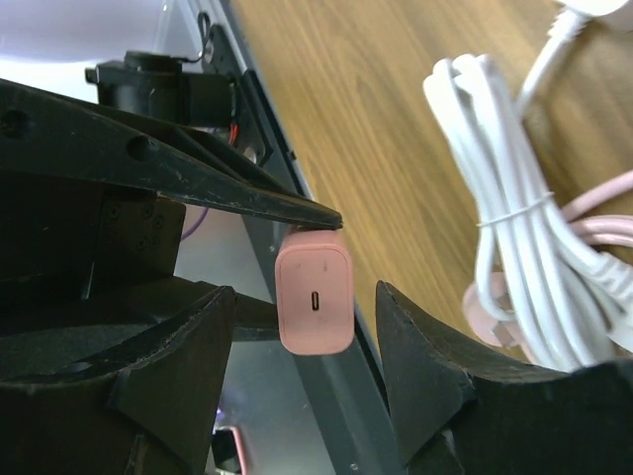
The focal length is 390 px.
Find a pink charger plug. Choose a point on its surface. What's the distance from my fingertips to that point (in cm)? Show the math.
Where the fingertips would meet: pixel (304, 291), depth ≈ 14.9 cm
Pink charger plug: pixel (313, 266), depth ≈ 13.8 cm
Ahead = object depth − fingertip depth = 13.8 − 14.9 = -1.1 cm
Right of the fingertips ≈ 0.3 cm
Down from the fingertips ≈ -1.0 cm
Distance = √(ahead² + right² + down²) = √((-1.1)² + 0.3² + (-1.0)²) = 1.5 cm
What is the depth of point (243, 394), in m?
0.598
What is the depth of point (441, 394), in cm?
6.6
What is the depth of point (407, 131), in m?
0.272
